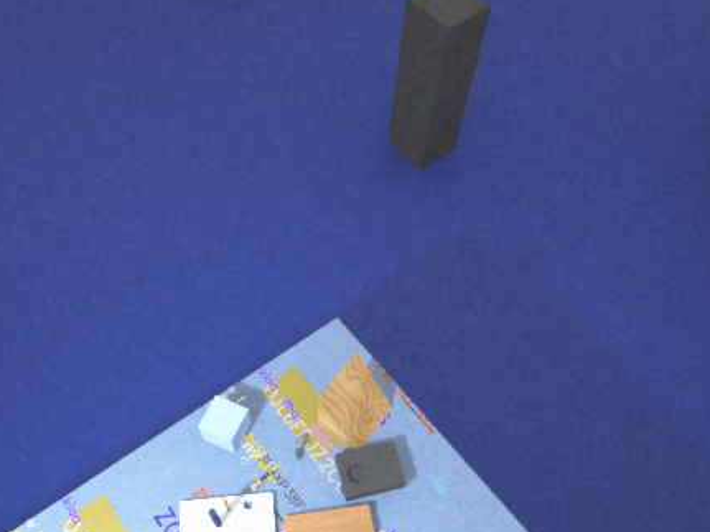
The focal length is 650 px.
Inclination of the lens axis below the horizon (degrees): 55
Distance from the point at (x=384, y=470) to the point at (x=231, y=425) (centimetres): 22
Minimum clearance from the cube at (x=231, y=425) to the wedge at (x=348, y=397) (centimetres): 10
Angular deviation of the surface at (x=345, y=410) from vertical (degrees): 35
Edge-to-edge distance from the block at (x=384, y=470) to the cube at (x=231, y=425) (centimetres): 13
